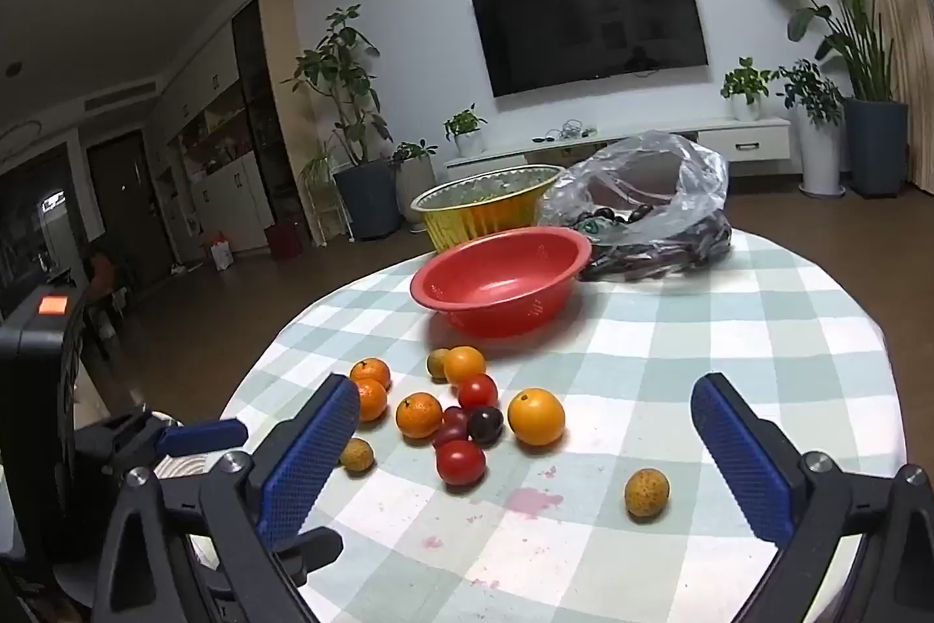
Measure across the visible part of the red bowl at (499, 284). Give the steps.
Physical span ~ 15.9 cm
Opposite edges: (421, 305), (585, 264)
Span in the image = sqrt((585 - 421)**2 + (305 - 264)**2) = 169 px
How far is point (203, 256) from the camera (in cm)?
381.0
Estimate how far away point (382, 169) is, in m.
2.581
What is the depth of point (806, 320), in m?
0.299
